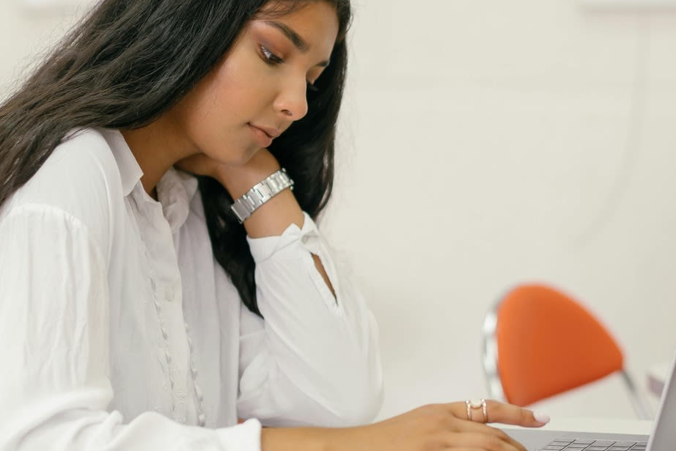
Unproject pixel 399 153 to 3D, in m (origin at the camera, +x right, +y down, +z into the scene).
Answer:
(0.17, -0.19, 3.62)

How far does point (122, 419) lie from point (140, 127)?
1.26 ft

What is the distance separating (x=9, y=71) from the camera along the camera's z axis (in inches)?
162

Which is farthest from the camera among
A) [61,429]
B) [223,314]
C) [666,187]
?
[666,187]

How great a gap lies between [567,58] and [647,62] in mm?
201

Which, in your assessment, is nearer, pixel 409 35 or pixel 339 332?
pixel 339 332

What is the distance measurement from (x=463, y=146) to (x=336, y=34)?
195 cm

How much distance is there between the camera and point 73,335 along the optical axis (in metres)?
1.22

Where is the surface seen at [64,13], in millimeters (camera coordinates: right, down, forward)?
(-816, -631, 3991)

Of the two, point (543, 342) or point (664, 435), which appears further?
point (543, 342)

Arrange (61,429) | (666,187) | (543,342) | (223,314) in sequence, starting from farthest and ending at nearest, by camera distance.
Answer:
(666,187)
(543,342)
(223,314)
(61,429)

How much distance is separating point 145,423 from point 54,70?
0.46 metres

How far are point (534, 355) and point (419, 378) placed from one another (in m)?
1.13

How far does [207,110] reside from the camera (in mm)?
1500

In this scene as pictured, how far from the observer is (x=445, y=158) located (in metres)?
3.55

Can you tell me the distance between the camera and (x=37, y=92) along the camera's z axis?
144 cm

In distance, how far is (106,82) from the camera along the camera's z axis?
144 cm

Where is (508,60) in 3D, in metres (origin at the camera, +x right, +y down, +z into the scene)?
(0.44, -0.42, 3.44)

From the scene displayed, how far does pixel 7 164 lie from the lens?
1.31 metres

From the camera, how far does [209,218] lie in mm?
1798

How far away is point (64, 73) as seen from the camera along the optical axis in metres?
1.47

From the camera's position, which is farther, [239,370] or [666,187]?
[666,187]

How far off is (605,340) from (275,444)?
156 cm
